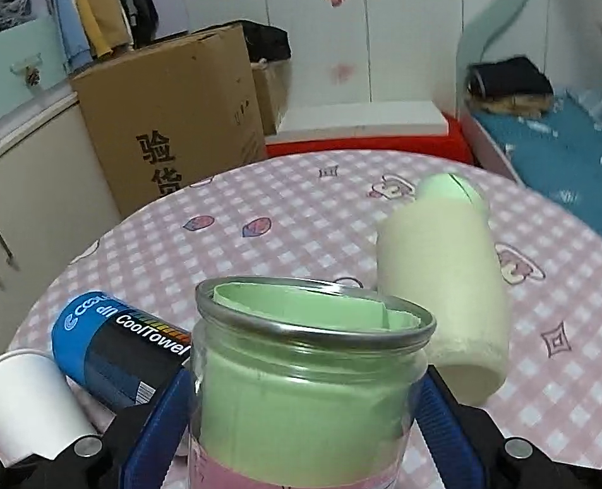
Distance from the near-upright jar cup at (301, 429) to the spot at pixel (133, 43)? (Unit: centimetres) Round it. Digits only. 151
What is the Euclidean distance between the spot at pixel (34, 253) and the spot at pixel (348, 424)? (Unit: centimetres) Round it. Digits only. 101
For this photo, is the spot at pixel (391, 6) or the spot at pixel (537, 327) closer to the camera? spot at pixel (537, 327)
